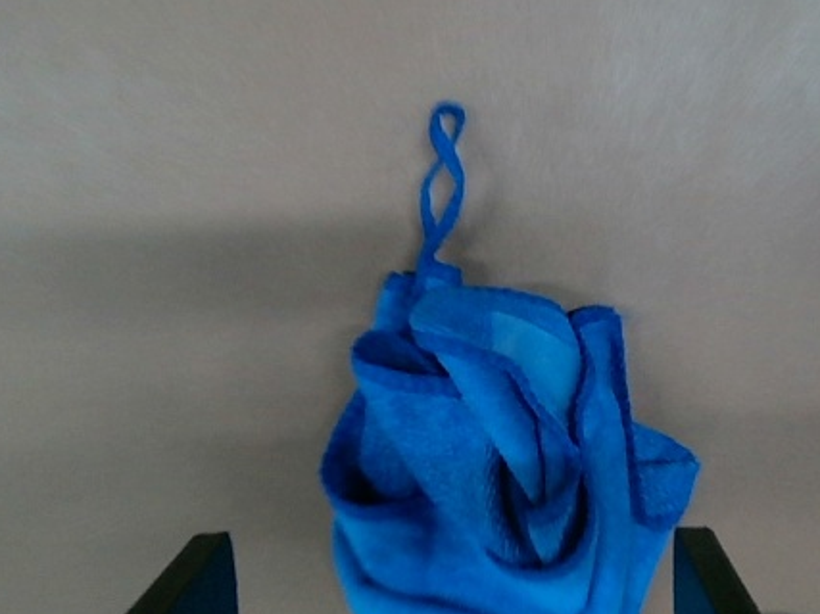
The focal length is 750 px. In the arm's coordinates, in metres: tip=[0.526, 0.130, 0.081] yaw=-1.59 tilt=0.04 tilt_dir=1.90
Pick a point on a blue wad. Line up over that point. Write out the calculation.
Blue wad: at (500, 490)
Spot straight below the gripper: (470, 459)
Gap right in the image ≈ 0.008 m
Gap up in the image ≈ -0.010 m
Image right, in the arm's axes = (cos(yaw), sin(yaw)) = (cos(-1.59), sin(-1.59)) = (-0.019, -1.000)
Image up, in the arm's axes = (-sin(yaw), cos(yaw)) = (1.000, -0.019)
Move = gap right · image right + gap up · image up = 0.008 · (-0.019, -1.000) + (-0.010) · (1.000, -0.019) = (-0.010, -0.008) m
New position = tip + move = (0.526, 0.130) + (-0.010, -0.008) = (0.516, 0.122) m
Distance to move = √((-0.010)² + (-0.008)²) = 0.013 m
Lined up before moving (within 0.02 m)? 0.013 < 0.02, so yes
